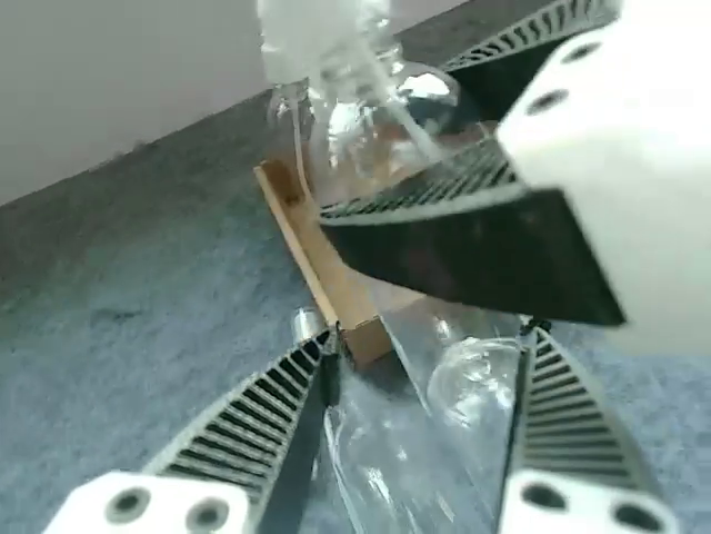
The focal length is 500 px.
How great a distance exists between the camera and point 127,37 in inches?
15.36

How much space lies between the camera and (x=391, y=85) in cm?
10.6

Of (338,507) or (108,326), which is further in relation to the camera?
(108,326)

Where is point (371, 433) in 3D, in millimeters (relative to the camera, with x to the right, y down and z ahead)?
(8, 81, 245)

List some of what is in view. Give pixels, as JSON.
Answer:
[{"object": "uncapped clear bottle", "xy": [450, 389]}, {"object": "box wall", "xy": [317, 261]}]

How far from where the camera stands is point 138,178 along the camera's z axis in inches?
16.62

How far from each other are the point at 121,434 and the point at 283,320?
10.8cm

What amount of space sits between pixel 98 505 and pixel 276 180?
0.284m

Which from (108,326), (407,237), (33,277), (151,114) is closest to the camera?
(407,237)

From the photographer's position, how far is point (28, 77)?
383 millimetres

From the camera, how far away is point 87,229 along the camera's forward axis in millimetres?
395

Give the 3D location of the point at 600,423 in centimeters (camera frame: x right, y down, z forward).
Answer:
(4.2, 2.7, 8.7)

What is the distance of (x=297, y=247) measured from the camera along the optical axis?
27.9 cm

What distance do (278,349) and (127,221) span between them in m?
0.186

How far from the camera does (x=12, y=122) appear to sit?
0.399 m

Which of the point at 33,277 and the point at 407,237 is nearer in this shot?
the point at 407,237

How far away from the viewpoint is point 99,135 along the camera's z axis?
0.431m

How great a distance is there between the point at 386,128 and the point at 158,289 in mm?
275
